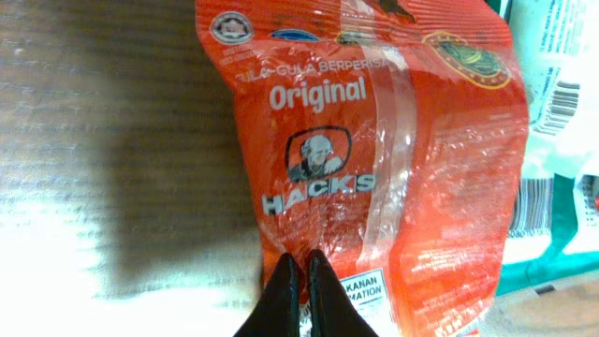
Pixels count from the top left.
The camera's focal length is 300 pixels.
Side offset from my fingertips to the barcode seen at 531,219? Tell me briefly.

0.12m to the right, approximately.

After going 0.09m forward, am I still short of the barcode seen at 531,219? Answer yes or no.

No

